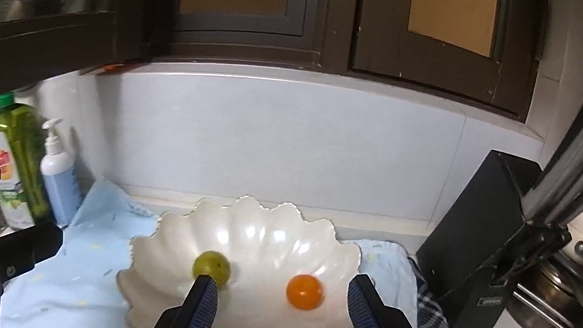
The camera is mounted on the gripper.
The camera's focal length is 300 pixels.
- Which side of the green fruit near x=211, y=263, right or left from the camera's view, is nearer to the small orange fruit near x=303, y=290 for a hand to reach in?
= right
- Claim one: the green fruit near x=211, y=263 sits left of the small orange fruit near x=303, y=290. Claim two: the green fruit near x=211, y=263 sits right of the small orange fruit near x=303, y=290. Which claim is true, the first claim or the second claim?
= the first claim
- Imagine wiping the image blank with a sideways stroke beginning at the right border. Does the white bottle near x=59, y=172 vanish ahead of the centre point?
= no
